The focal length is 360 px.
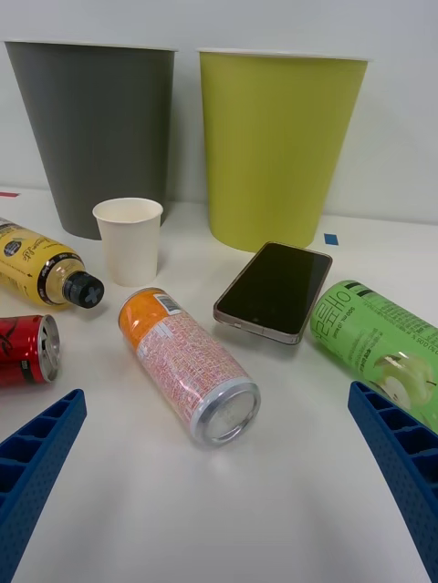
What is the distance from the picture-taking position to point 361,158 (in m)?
0.564

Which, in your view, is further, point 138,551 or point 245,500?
point 245,500

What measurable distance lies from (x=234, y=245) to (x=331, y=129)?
0.185 metres

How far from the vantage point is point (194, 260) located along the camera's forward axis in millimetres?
463

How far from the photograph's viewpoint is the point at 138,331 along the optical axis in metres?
0.279

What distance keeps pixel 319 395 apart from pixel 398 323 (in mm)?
82

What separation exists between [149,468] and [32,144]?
1.986ft

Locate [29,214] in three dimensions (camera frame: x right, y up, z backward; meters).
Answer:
(-0.297, 0.123, -0.562)

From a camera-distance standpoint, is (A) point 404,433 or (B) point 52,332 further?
(B) point 52,332

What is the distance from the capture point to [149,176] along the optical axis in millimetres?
484

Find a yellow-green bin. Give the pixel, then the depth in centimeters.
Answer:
[278,145], 39.8 centimeters

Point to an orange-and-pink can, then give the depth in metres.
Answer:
(186, 365), 0.239 metres

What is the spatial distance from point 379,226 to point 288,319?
375 millimetres

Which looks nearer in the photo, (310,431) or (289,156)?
(310,431)

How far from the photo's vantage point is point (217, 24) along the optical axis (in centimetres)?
48.6

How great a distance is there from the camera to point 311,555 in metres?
0.192

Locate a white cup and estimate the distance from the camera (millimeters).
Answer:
(130, 239), 360 millimeters

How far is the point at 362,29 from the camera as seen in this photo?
471mm

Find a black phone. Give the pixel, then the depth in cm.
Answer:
[273,290], 33.8 cm

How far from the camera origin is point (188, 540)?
0.195 meters

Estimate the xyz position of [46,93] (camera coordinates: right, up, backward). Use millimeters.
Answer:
(-187, 217, -386)

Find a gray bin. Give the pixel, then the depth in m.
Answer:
(96,136), 0.415 m
